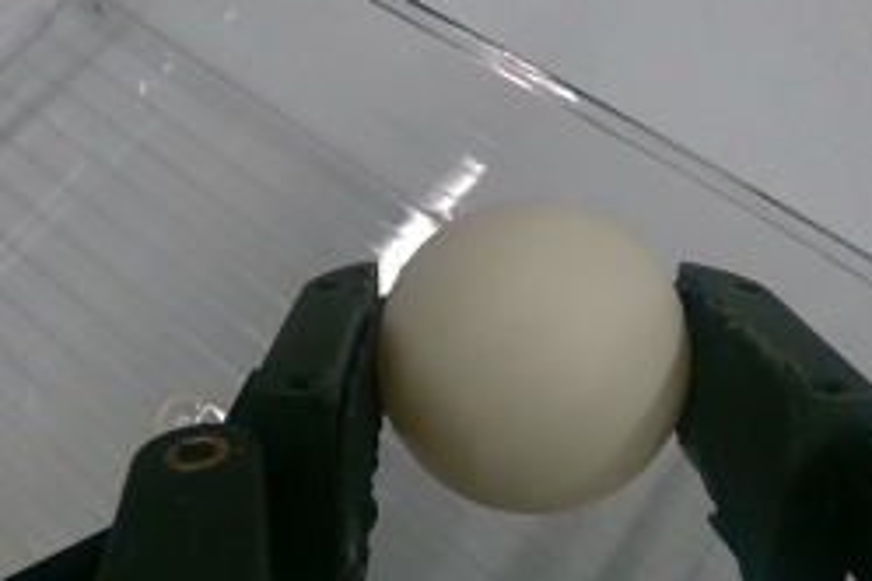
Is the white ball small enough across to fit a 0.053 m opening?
Yes.
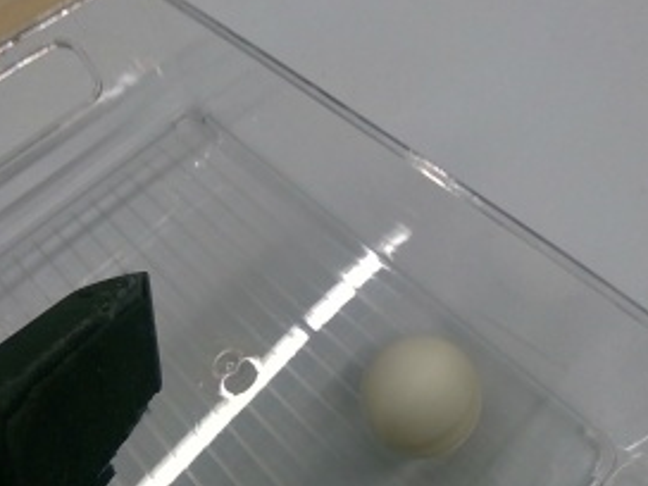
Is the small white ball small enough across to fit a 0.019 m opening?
No.
